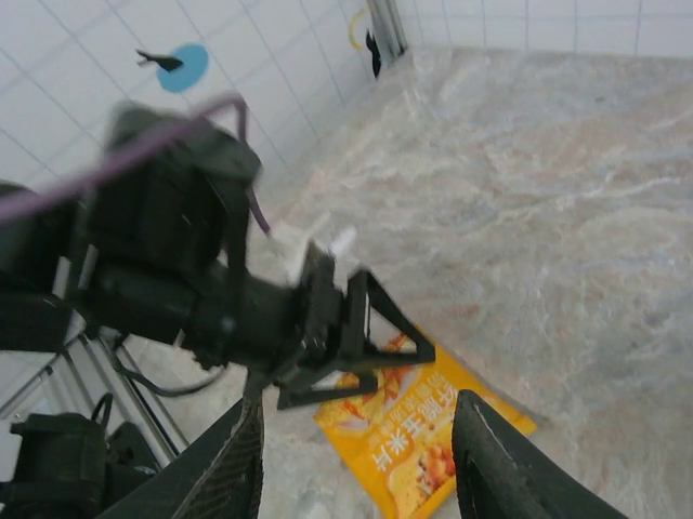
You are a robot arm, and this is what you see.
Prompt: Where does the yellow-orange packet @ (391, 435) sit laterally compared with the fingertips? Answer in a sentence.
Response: To line the gripper up with the yellow-orange packet @ (391, 435), it needs to move 2.9cm right.

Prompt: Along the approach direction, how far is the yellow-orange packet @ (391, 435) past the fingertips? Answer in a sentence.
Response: The forward offset of the yellow-orange packet @ (391, 435) from the gripper's fingertips along the approach axis is 17.7cm.

